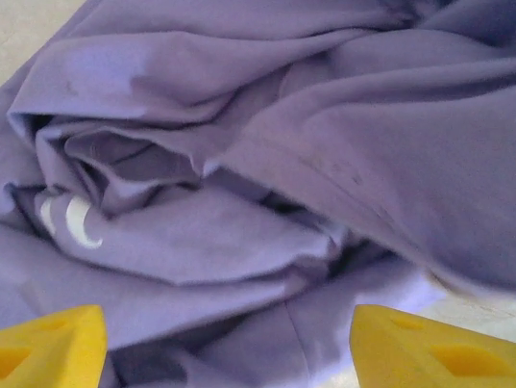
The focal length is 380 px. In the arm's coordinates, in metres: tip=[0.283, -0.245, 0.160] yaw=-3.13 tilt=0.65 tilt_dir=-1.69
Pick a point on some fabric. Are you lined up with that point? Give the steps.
Fabric: at (246, 151)
Spot straight below the gripper: (209, 292)
Error right in the picture ≈ 0.013 m
Error up in the picture ≈ 0.057 m
Picture right, in the arm's axes = (cos(yaw), sin(yaw)) = (cos(-3.13), sin(-3.13)) = (-1.000, -0.012)
Picture up, in the arm's axes = (-sin(yaw), cos(yaw)) = (0.012, -1.000)
Move = error right · picture right + error up · picture up = 0.013 · (-1.000, -0.012) + 0.057 · (0.012, -1.000) = (-0.012, -0.057) m
New position = tip + move = (0.283, -0.245) + (-0.012, -0.057) = (0.271, -0.302) m
Distance to move = √((-0.012)² + (-0.057)²) = 0.058 m
Lined up (within 0.02 m)? 0.058 ≥ 0.02, so no
